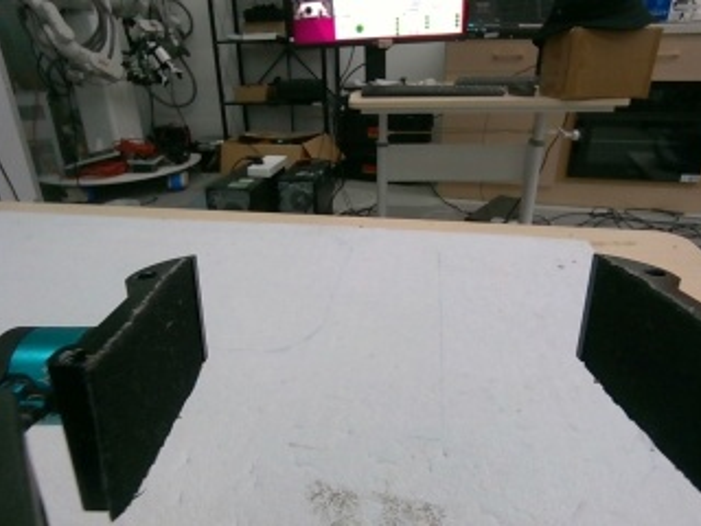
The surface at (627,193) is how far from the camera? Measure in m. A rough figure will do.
Around 2.40 m.
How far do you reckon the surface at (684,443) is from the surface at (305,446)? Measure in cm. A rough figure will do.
Around 16 cm.
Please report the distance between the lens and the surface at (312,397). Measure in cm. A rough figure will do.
Around 23 cm.
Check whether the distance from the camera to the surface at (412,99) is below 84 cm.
No.
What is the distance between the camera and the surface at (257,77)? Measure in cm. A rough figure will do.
Around 318 cm.
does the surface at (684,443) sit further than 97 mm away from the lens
No.
